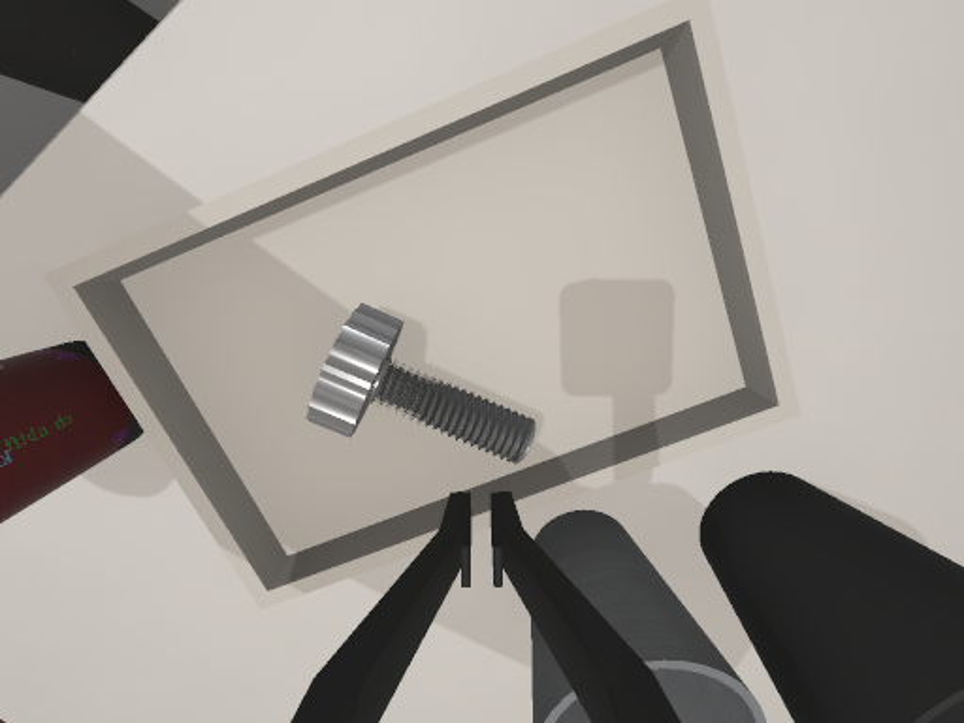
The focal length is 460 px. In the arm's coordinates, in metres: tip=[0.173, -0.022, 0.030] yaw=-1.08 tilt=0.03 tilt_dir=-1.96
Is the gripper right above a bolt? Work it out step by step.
Bolt: pixel (415, 392)
Spot straight below the gripper: (477, 429)
Error right in the image ≈ -0.023 m
Error up in the image ≈ 0.029 m
Image right, in the arm's axes = (cos(yaw), sin(yaw)) = (cos(-1.08), sin(-1.08)) = (0.471, -0.882)
Image up, in the arm's axes = (-sin(yaw), cos(yaw)) = (0.882, 0.471)
Move = error right * image right + error up * image up = -0.023 * (0.471, -0.882) + 0.029 * (0.882, 0.471) = (0.015, 0.034) m
Goal = tip + move = (0.173, -0.022) + (0.015, 0.034) = (0.188, 0.012) m
Length of the move = sqrt(0.015^2 + 0.034^2) = 0.037 m
Lined up (within 0.02 m)? 0.037 >= 0.02, so no
